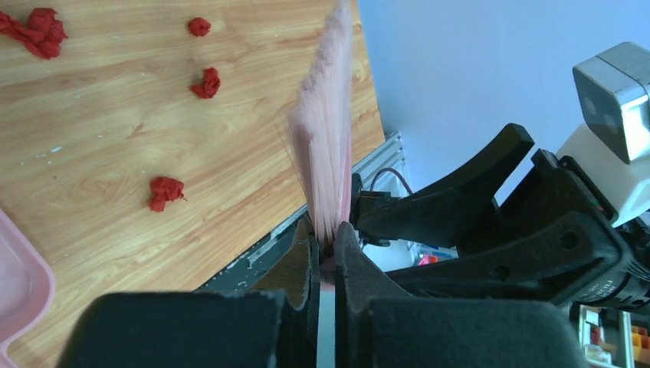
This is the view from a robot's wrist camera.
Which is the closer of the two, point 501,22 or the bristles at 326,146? The bristles at 326,146.
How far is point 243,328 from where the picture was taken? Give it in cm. 3.2 centimetres.
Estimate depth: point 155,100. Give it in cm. 37.1 centimetres.
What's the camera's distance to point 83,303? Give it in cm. 32.5 centimetres.
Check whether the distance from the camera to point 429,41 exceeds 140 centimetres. No.
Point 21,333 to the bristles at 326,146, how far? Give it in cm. 31.2 centimetres.
